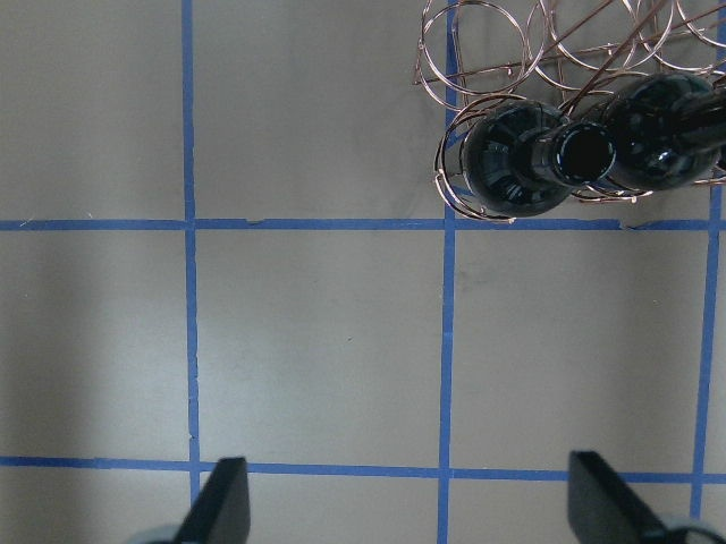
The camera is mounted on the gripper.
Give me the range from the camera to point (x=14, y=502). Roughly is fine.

532 mm.

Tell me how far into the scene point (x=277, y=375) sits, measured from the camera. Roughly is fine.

505 mm.

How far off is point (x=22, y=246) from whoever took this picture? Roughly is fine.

507 mm.

